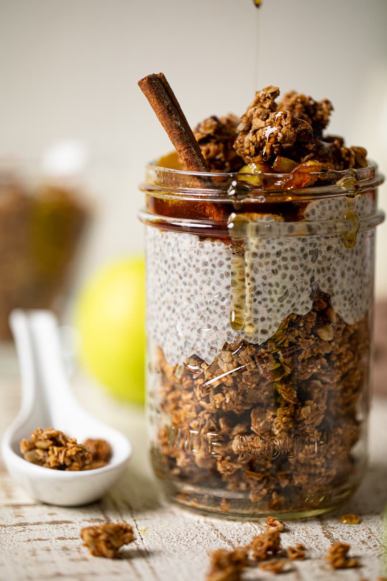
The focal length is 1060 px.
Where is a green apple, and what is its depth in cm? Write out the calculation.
Pixel: (115, 328)
Opposite edges: (113, 263), (118, 396)
Size in the image = sqrt((118 - 113)^2 + (396 - 263)^2) = 133 px
True size: about 7.0 cm
Distance = focal length * true size / size in the image = 1060 * 7.0 / 133 = 55.8 cm
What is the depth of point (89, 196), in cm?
63.7
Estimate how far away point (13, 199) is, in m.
0.614
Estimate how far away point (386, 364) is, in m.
0.556
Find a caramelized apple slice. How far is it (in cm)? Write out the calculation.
Pixel: (301, 175)
Opposite edges: (282, 187), (321, 163)
Size in the image = sqrt((321 - 282)^2 + (187 - 163)^2) = 46 px
True size: about 1.7 cm
Distance = focal length * true size / size in the image = 1060 * 1.7 / 46 = 39.2 cm
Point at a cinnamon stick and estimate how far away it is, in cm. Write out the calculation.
Pixel: (173, 120)
Opposite edges: (148, 75), (201, 171)
Size in the image = sqrt((201 - 148)^2 + (171 - 75)^2) = 110 px
True size: about 4.1 cm
Distance = focal length * true size / size in the image = 1060 * 4.1 / 110 = 39.5 cm
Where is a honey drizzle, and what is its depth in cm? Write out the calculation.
Pixel: (238, 272)
Opposite edges: (238, 215), (238, 330)
Size in the image = 330 - 215 = 115 px
True size: about 4.2 cm
Distance = focal length * true size / size in the image = 1060 * 4.2 / 115 = 38.7 cm
